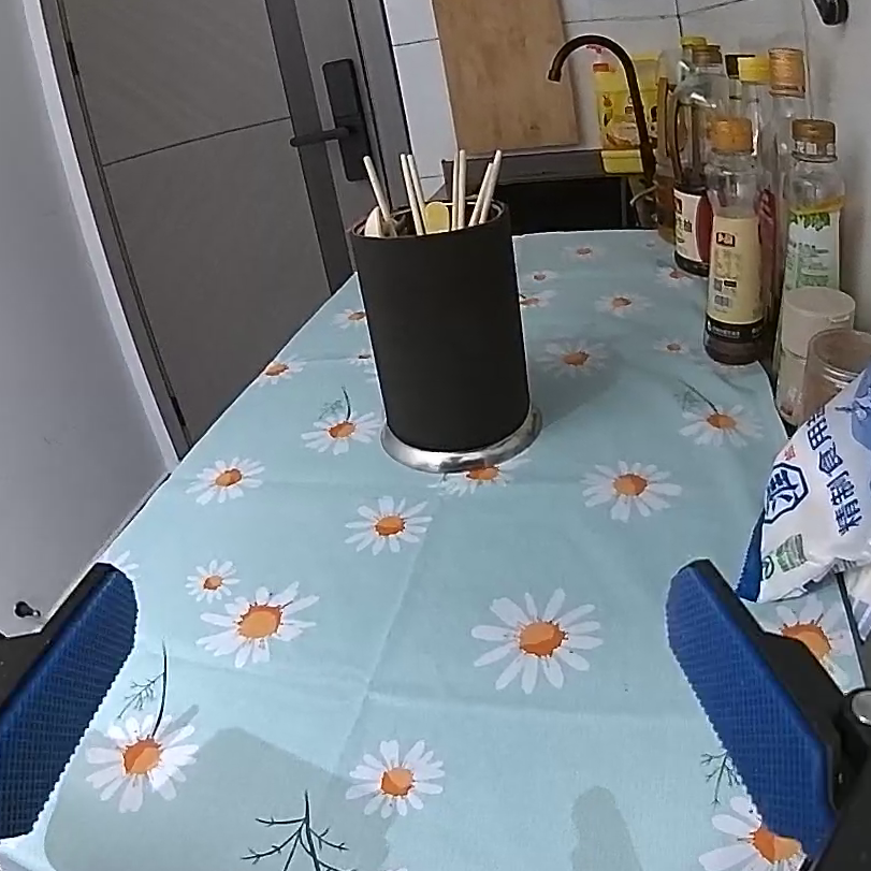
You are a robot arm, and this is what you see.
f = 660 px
Can I get the width of the dark holder (inches)? Roughly is fine.
4
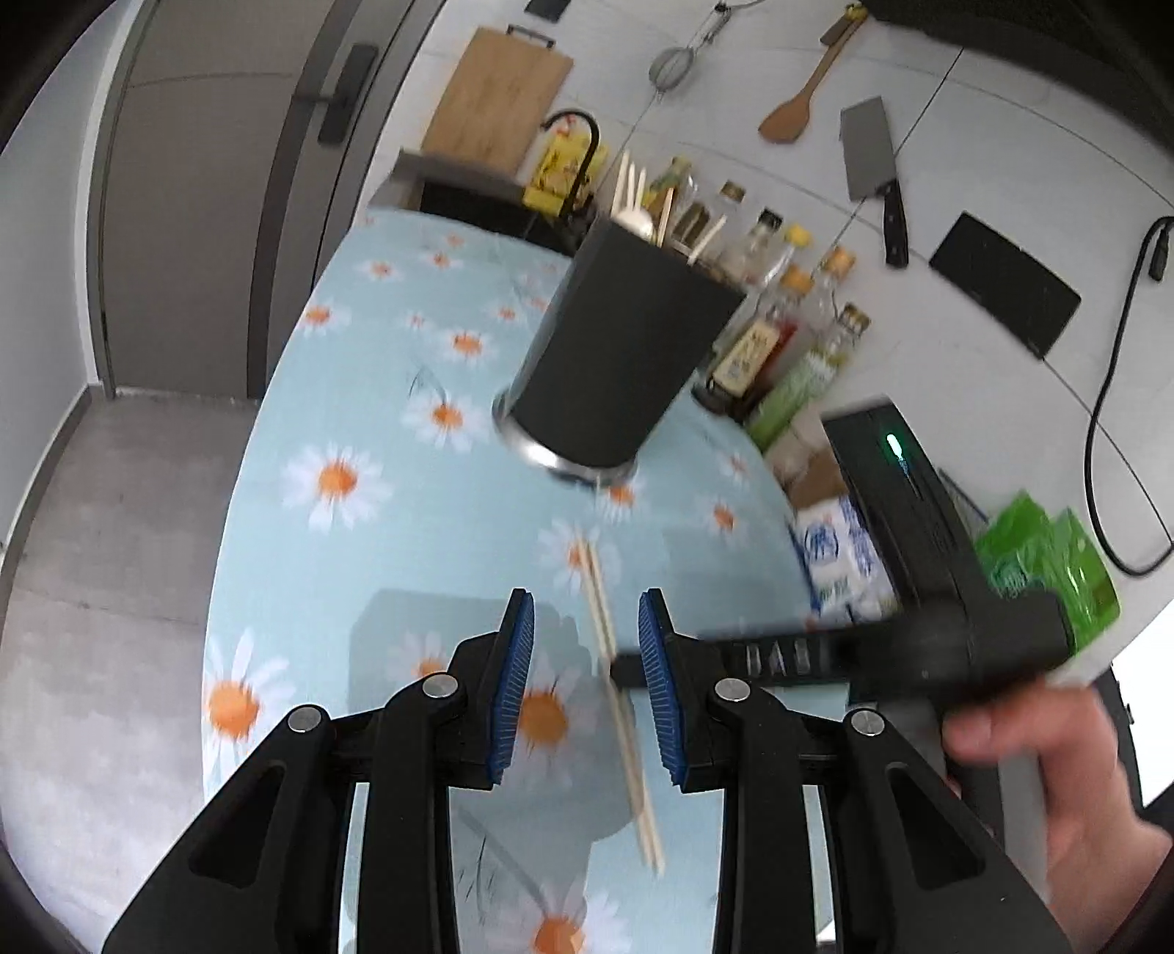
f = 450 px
Can I get the width of the black utensil holder (inches)? Roughly is fine.
4
